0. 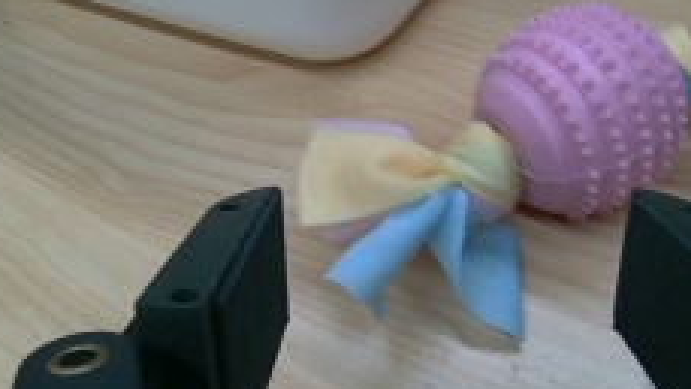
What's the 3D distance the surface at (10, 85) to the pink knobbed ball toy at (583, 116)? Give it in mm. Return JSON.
{"answer_mm": 238}
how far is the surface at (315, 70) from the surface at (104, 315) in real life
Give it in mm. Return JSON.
{"answer_mm": 118}
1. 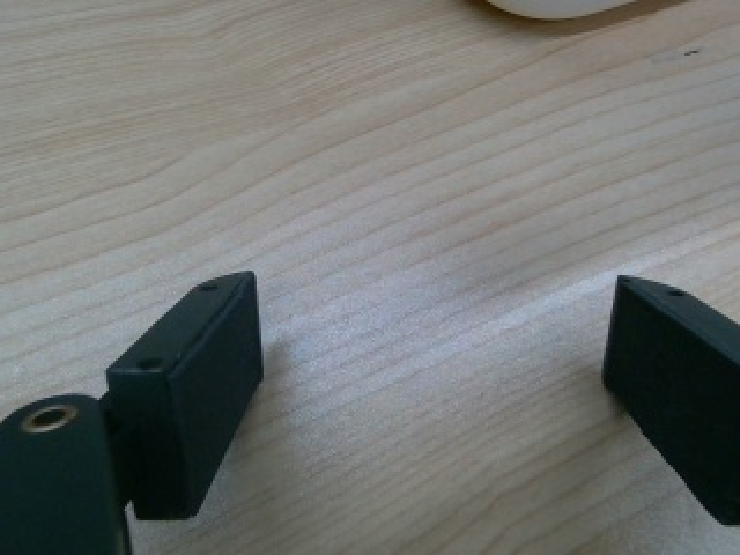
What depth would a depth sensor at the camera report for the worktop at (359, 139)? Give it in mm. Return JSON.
{"answer_mm": 138}
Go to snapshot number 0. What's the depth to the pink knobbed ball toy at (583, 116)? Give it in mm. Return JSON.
{"answer_mm": 156}
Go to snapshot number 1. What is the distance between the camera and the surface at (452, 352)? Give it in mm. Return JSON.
{"answer_mm": 109}
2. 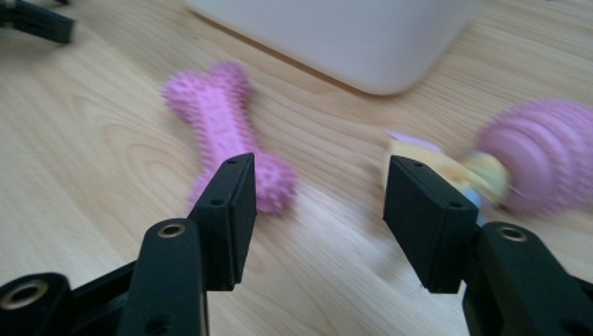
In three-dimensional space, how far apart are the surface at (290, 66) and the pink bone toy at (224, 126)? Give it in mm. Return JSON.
{"answer_mm": 97}
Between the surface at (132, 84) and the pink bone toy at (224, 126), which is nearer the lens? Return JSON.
{"answer": "pink bone toy at (224, 126)"}
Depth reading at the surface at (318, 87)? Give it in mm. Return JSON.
{"answer_mm": 230}
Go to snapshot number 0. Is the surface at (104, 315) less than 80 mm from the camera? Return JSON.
{"answer": false}
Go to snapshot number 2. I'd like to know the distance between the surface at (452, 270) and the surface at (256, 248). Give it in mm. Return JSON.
{"answer_mm": 106}
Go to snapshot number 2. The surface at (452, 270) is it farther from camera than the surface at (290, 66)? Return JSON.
{"answer": false}
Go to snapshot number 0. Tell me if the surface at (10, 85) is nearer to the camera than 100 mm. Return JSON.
{"answer": false}
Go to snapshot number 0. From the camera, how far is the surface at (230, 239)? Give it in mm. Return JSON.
{"answer_mm": 88}
